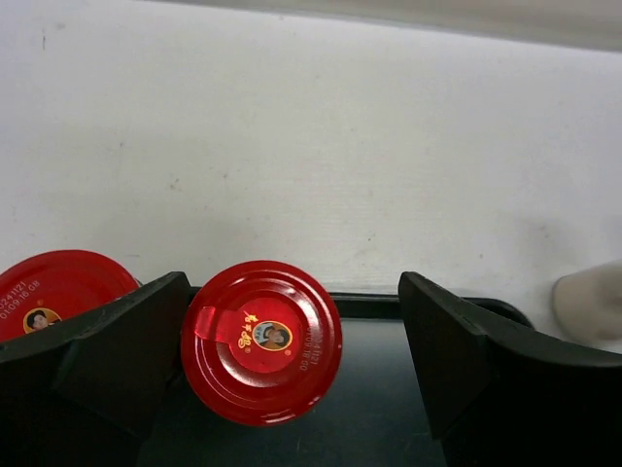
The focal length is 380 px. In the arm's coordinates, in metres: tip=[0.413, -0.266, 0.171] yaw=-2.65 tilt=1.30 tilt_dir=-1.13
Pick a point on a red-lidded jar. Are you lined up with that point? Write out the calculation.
Red-lidded jar: pixel (260, 341)
Going straight down, the gripper lands at: (286, 290)
Offset right in the image ≈ -0.010 m
Offset up in the image ≈ -0.022 m
Image right, in the arm's axes = (cos(yaw), sin(yaw)) = (cos(-2.65), sin(-2.65)) = (-0.882, -0.472)
Image up, in the arm's axes = (-sin(yaw), cos(yaw)) = (0.472, -0.882)
Move = offset right × image right + offset up × image up = -0.010 × (-0.882, -0.472) + (-0.022) × (0.472, -0.882) = (-0.002, 0.024) m
Target = tip + move = (0.413, -0.266) + (-0.002, 0.024) = (0.411, -0.242) m
Length of the move = √((-0.002)² + 0.024²) = 0.024 m
Lined up (within 0.02 m)? 0.024 ≥ 0.02, so no
